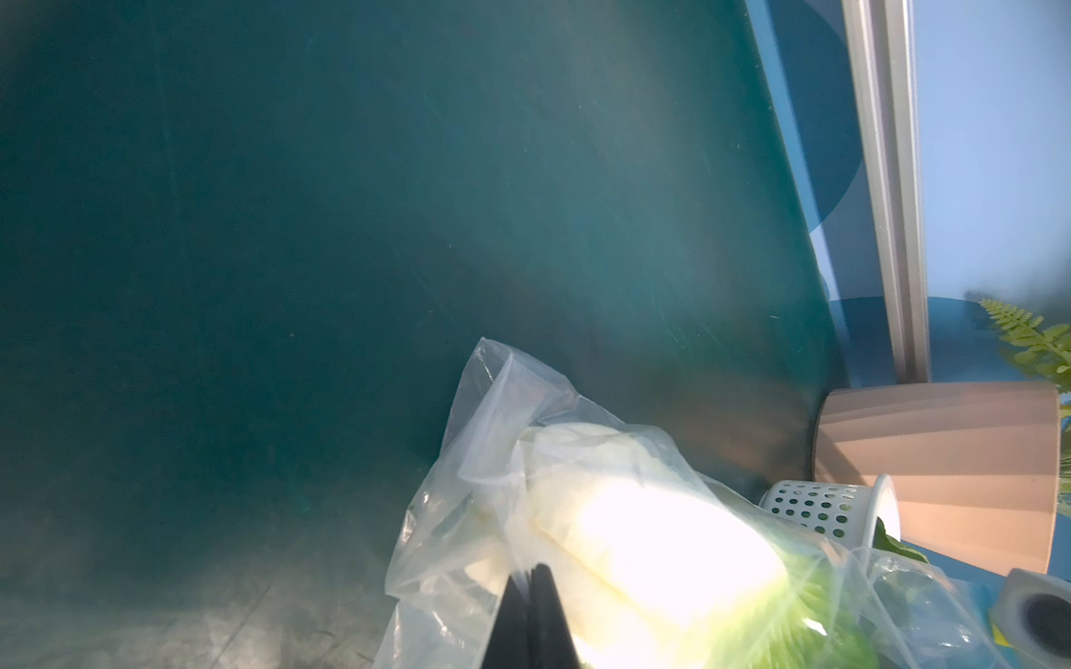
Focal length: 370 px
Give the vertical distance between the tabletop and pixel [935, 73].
Its height is 0.096 m.
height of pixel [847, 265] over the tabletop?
It's 0.023 m up.
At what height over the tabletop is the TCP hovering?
The tips are 0.061 m up.
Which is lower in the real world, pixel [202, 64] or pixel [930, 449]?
It's pixel [202, 64].
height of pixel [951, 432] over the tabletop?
It's 0.115 m up.
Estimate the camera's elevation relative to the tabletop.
It's 0.131 m up.
